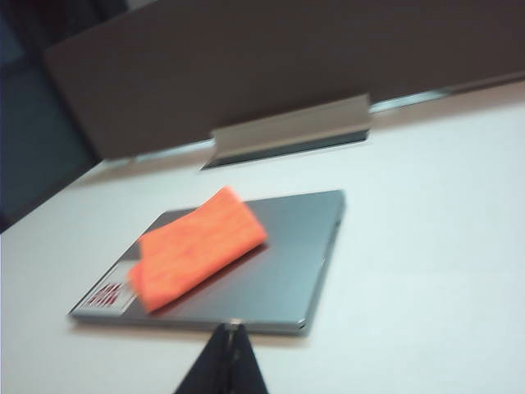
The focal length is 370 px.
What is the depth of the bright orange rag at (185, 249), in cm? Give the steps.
True span: about 17.8 cm
Endpoints: (131, 285), (248, 208)
Apparent span = sqrt((248 - 131)^2 + (285 - 208)^2) = 140 px
Distance = focal length * true span / apparent span = 370 * 17.8 / 140 = 47.0 cm
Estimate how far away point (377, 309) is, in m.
0.344
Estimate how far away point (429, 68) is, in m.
0.683
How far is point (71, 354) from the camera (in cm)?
43.9
